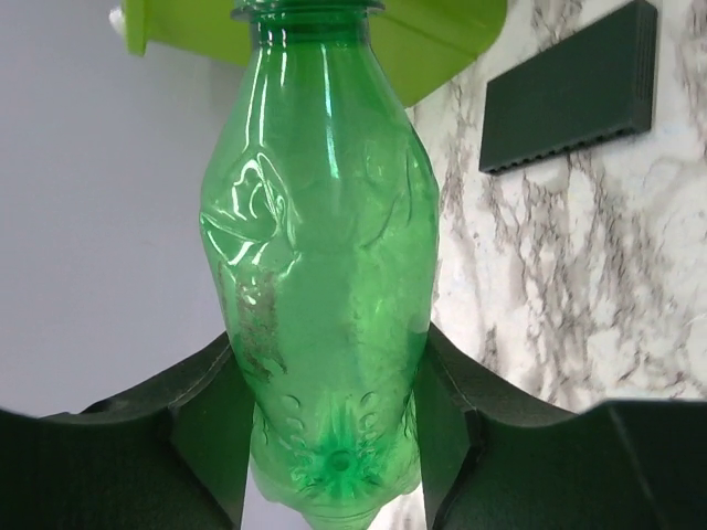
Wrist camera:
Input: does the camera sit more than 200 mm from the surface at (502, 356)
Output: yep
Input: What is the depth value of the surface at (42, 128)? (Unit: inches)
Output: approximately 22.3 in
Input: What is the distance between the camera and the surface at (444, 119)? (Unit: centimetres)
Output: approximately 56.2 cm
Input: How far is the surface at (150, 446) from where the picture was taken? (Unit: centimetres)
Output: approximately 6.6 cm
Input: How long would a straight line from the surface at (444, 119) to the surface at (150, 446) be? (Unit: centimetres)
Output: approximately 56.4 cm
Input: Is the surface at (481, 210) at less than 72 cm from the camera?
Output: yep
